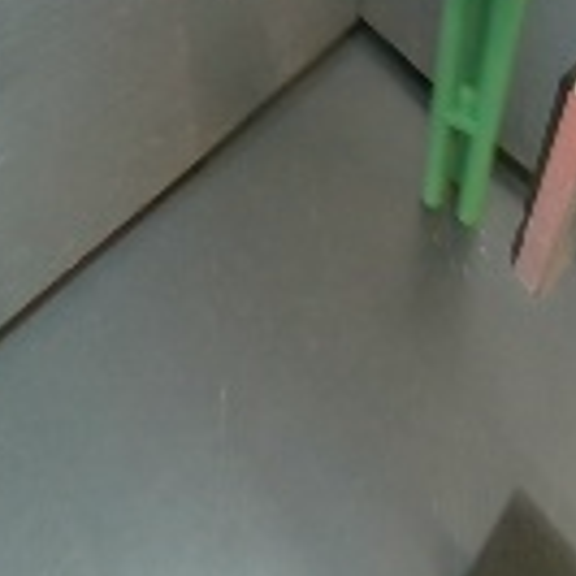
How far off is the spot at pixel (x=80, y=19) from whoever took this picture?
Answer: 33.0 centimetres
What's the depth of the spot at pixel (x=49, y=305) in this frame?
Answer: 34.2 centimetres
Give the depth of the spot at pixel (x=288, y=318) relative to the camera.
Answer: 32.9 centimetres
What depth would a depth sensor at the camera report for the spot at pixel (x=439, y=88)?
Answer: 30.1 centimetres
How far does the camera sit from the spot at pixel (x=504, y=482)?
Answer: 28.9 centimetres
